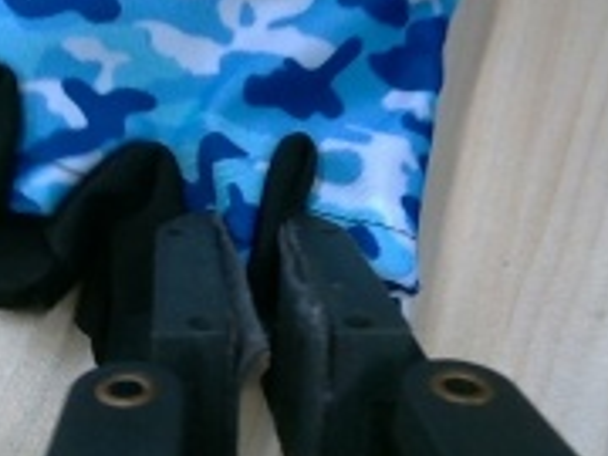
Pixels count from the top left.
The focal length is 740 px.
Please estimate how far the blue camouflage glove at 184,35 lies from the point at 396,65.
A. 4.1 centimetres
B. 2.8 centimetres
B
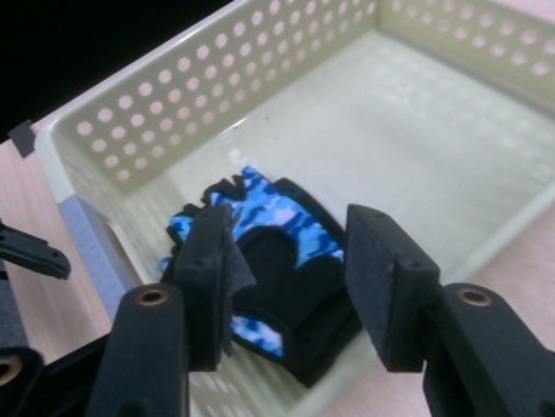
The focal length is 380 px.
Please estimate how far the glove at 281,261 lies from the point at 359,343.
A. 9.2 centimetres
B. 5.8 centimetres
B
